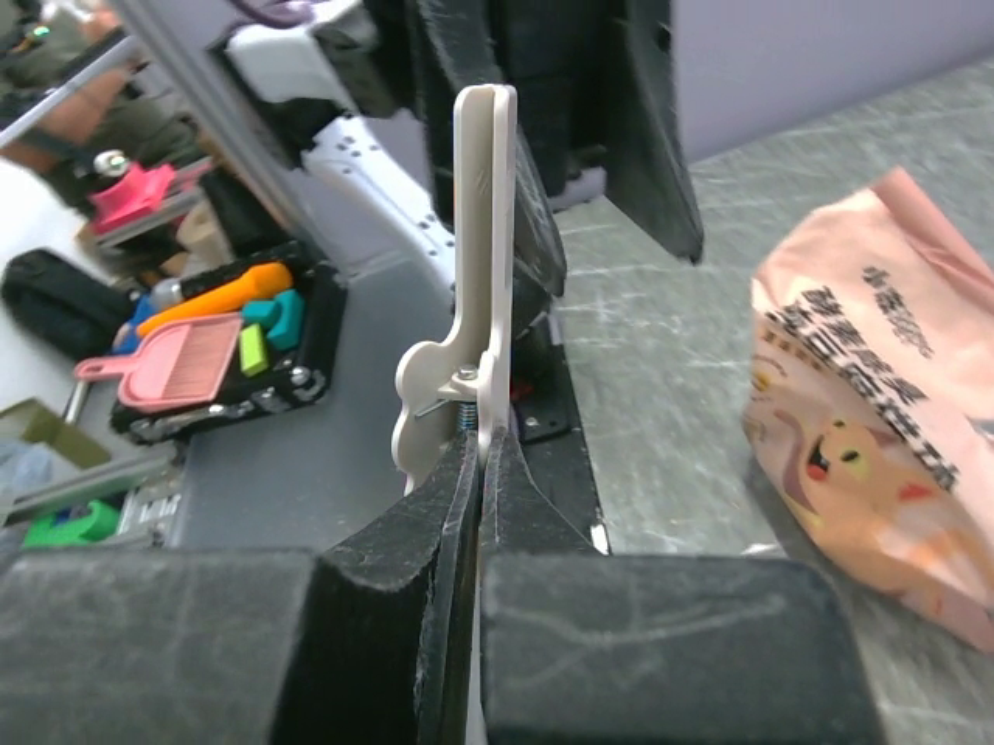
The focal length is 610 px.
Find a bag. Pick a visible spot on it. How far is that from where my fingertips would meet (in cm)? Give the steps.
Where the fingertips would meet: pixel (486, 444), depth ~ 14.9 cm
Bag: pixel (867, 418), depth ~ 38.6 cm
Forward = object depth - fingertip depth = 38.6 - 14.9 = 23.7 cm
Right of the fingertips ~ 23.4 cm
Down from the fingertips ~ 1.3 cm
Distance = sqrt(forward**2 + right**2 + down**2) = sqrt(23.7**2 + 23.4**2 + 1.3**2) = 33.3 cm
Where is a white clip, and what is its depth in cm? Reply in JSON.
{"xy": [463, 368], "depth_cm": 14.7}
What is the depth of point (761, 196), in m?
0.716
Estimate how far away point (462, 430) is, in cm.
15.0
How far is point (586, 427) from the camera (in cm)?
60.9
